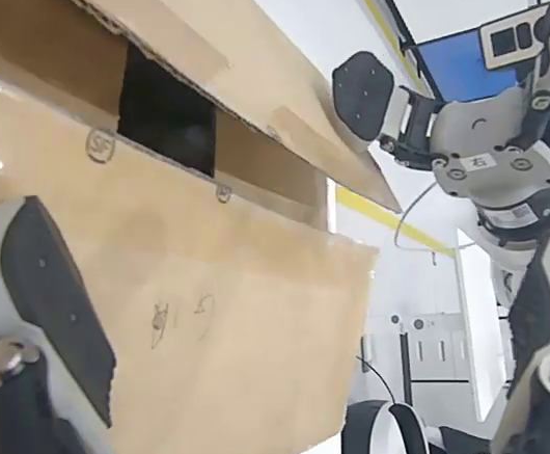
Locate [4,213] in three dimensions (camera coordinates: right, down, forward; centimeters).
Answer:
(-5.4, -0.3, 9.9)

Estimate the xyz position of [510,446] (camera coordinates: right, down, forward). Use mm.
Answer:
(35, 33, 73)

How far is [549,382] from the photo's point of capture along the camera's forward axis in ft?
0.26

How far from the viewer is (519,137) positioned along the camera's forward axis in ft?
0.83

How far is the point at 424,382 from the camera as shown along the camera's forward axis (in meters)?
2.96

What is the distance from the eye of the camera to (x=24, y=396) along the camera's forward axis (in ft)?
0.25

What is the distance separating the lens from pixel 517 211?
0.30 metres

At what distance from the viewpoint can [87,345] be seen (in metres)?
0.10

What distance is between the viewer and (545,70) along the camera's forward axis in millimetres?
233

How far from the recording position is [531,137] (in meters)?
0.25

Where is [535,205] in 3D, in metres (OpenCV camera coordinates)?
(0.157, -0.013, 0.291)

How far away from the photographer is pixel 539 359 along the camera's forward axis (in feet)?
0.27
